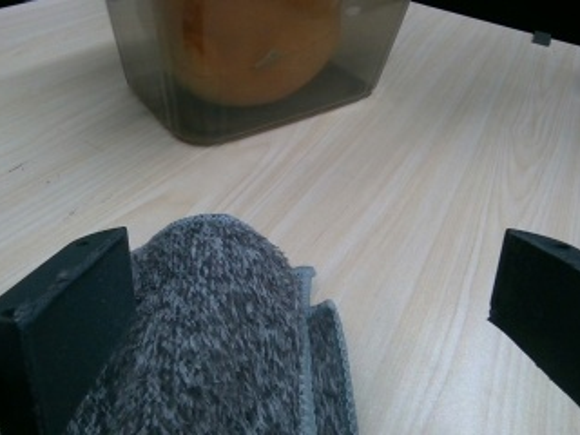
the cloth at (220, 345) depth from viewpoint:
12.9 centimeters
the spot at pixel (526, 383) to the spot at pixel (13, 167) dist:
30.4 centimeters
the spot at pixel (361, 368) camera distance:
17.4 centimeters
